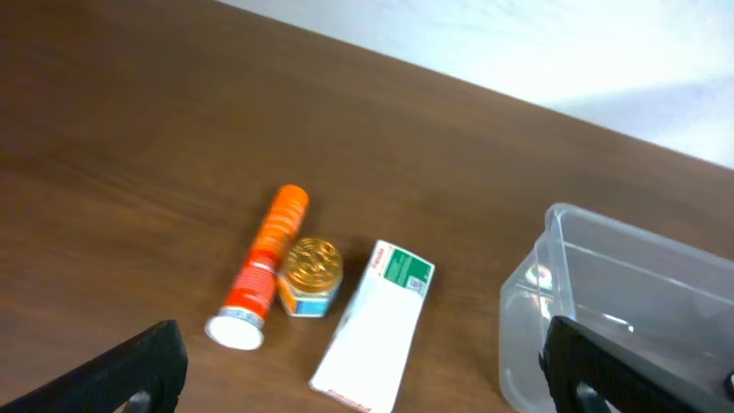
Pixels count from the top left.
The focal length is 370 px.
**Toward the gold-capped jar seen at <310, 279>, how far does the orange bottle seen at <233, 328> need to go in each camera direction: left/right, up/down, forward/back? I need it in mm. A rough figure will do.**
right: 48 mm, up: 31 mm, forward: 6 mm

**Does the gold-capped jar measure wider than 20 mm?**
yes

